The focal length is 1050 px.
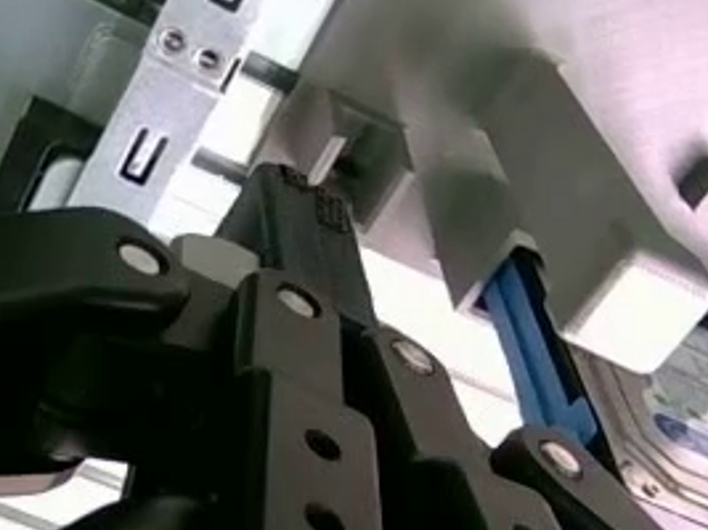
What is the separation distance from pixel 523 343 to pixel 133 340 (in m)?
0.24

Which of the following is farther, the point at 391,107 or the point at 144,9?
the point at 391,107

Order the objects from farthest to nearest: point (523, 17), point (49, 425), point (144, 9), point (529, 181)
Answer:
point (523, 17)
point (529, 181)
point (144, 9)
point (49, 425)

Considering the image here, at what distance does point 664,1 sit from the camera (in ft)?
1.19

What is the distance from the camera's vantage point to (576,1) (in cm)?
36.0

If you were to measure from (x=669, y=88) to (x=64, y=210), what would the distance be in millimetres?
302

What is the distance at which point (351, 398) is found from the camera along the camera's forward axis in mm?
124

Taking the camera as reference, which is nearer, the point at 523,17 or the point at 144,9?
the point at 144,9

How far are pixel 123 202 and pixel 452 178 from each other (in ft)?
0.68

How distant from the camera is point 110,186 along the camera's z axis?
19.6 cm

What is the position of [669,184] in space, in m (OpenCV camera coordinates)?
(0.112, -0.029, 0.396)

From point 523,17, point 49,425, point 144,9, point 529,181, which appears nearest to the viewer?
point 49,425

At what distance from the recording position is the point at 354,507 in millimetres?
88

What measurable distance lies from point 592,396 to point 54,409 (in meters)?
0.21

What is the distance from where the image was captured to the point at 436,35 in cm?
36.1

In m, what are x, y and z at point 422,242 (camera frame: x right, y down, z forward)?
(0.025, -0.008, 0.403)

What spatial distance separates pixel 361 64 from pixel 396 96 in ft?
0.06

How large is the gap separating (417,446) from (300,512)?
0.092 ft

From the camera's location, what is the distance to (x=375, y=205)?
1.147ft

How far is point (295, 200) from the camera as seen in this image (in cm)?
15.8

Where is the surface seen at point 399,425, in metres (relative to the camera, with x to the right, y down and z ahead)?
(0.005, 0.017, 0.114)

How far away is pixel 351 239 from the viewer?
0.15 metres

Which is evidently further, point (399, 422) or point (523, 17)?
point (523, 17)
